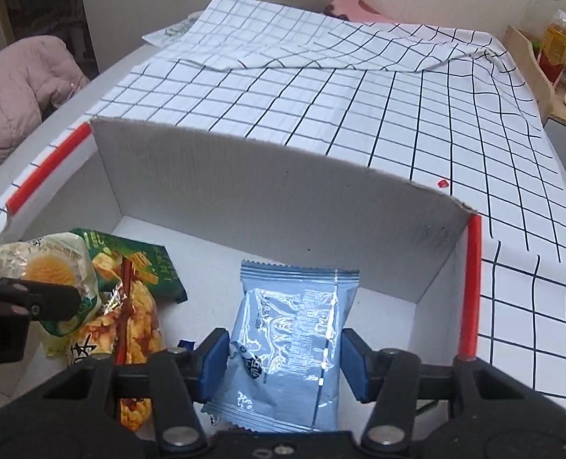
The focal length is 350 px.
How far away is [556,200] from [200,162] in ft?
1.395

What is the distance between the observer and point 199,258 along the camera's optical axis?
10.97 inches

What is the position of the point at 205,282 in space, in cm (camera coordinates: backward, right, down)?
(-26.5, -6.0, 4.1)

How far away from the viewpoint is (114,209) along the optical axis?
291mm

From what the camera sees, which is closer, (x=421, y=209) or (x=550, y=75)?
(x=421, y=209)

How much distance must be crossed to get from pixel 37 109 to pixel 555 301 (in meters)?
1.095

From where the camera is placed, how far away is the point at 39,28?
2213mm

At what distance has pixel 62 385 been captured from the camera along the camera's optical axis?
0.068 m

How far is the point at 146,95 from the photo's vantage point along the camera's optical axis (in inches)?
18.01

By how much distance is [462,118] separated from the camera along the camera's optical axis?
44.8cm

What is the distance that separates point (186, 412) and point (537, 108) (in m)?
0.675

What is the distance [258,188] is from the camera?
22.9 centimetres

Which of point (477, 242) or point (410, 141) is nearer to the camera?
point (477, 242)

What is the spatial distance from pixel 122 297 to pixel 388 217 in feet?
0.536

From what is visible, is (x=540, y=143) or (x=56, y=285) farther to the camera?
(x=540, y=143)

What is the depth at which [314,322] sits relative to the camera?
14.0 centimetres

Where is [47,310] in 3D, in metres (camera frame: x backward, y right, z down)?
(-0.123, -0.103, 0.033)

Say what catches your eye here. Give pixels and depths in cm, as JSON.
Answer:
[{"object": "box", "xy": [246, 189], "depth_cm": 23.3}, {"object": "pale blue packet", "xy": [288, 343], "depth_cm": 13.5}]
